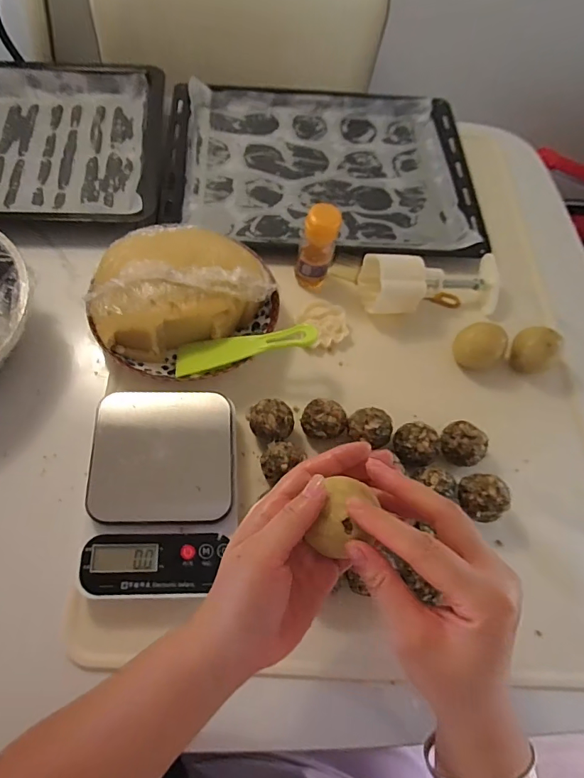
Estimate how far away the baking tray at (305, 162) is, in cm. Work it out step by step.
Edge pixels: (163, 174), (477, 199)
True span ≈ 41.7 cm
Span in pixels = sqrt((477 - 163)^2 + (199 - 174)^2) = 315 px
Focal length ≈ 450 px
Depth = focal length * true span / span in pixels = 450 * 41.7 / 315 = 59.6 cm
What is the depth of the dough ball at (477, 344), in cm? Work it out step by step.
Edge pixels: (452, 346), (508, 346)
True span ≈ 5.9 cm
Span in pixels = 508 - 452 = 56 px
Depth = focal length * true span / span in pixels = 450 * 5.9 / 56 = 47.4 cm
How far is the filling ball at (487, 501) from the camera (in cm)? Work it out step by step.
Edge pixels: (458, 498), (510, 498)
True span ≈ 4.7 cm
Span in pixels = 510 - 458 = 52 px
Depth = focal length * true span / span in pixels = 450 * 4.7 / 52 = 40.7 cm
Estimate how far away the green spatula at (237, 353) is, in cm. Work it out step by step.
Edge pixels: (175, 365), (317, 330)
True span ≈ 14.5 cm
Span in pixels = sqrt((317 - 175)^2 + (365 - 330)^2) = 146 px
Depth = focal length * true span / span in pixels = 450 * 14.5 / 146 = 44.7 cm
